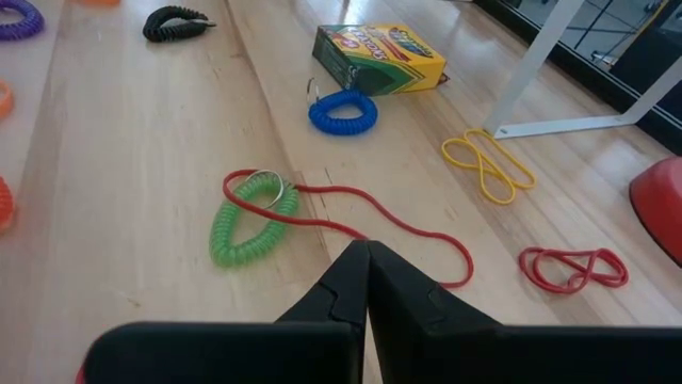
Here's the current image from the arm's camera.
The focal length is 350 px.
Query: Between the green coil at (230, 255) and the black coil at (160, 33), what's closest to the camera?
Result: Pretty sure it's the green coil.
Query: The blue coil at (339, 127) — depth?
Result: Approximately 24.6 cm.
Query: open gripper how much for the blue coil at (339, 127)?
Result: 5.3 cm, roughly.
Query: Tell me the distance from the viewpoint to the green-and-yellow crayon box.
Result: About 28.2 cm.
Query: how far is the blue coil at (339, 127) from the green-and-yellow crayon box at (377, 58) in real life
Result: My estimate is 8.0 cm.
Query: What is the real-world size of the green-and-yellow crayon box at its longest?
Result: Roughly 11.2 cm at its longest.
